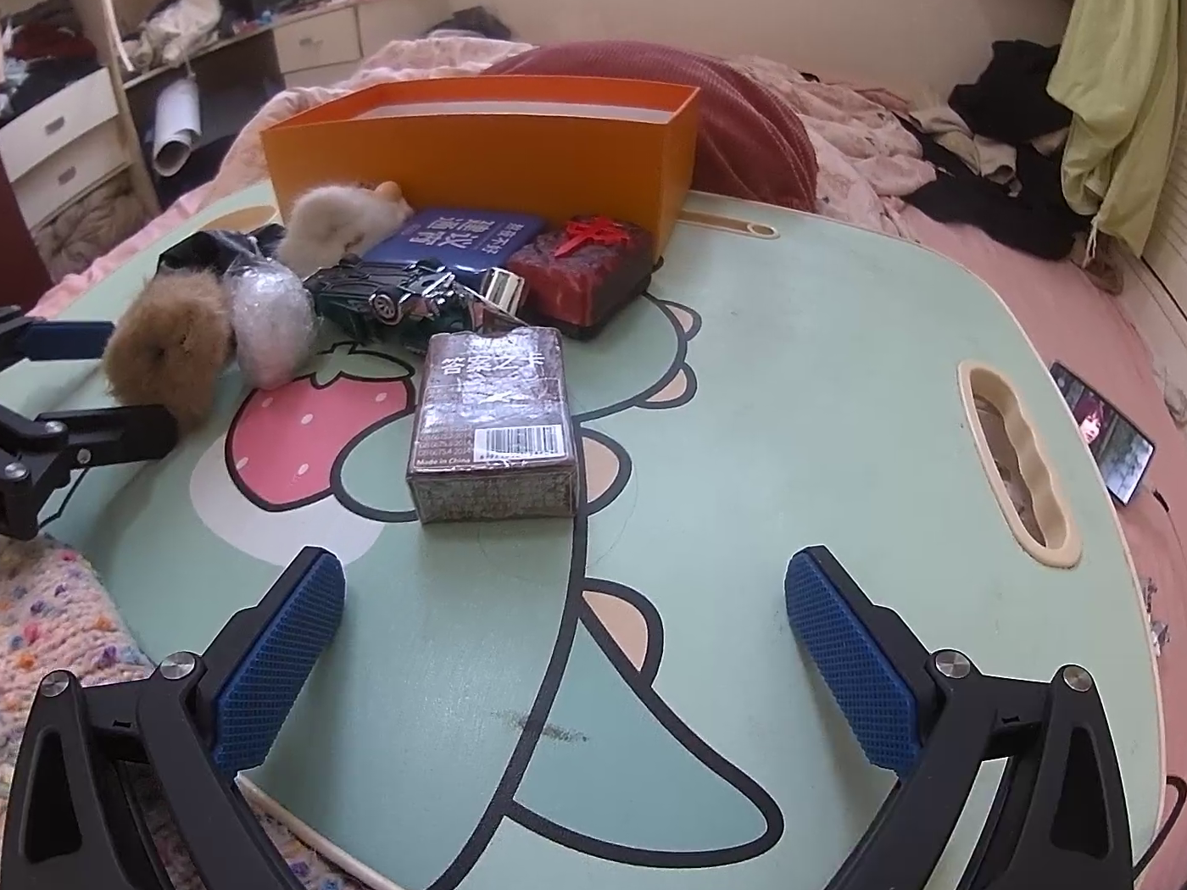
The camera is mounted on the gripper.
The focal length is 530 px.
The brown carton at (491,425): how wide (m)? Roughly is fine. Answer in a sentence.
I'd say 0.04 m.
